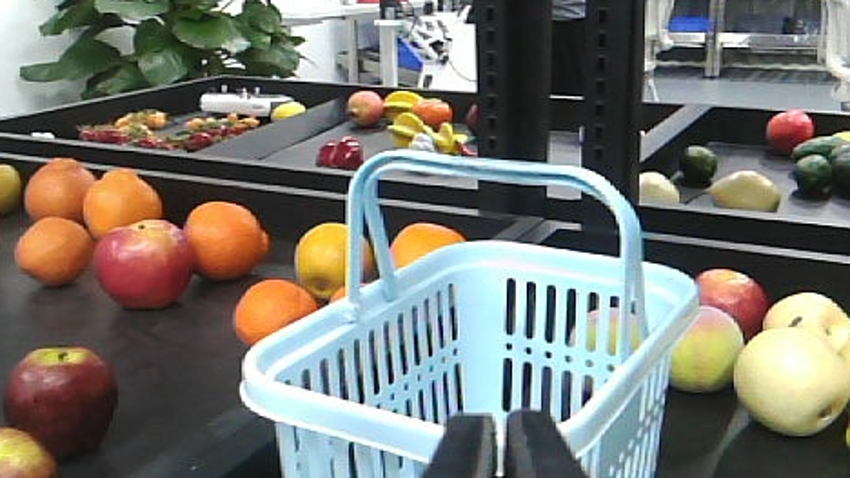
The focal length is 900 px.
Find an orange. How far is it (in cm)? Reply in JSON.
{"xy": [229, 240], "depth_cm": 102.1}
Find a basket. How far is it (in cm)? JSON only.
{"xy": [480, 328], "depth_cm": 68.7}
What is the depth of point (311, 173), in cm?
128.2
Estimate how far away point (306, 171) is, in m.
1.284
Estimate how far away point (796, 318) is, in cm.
76.8
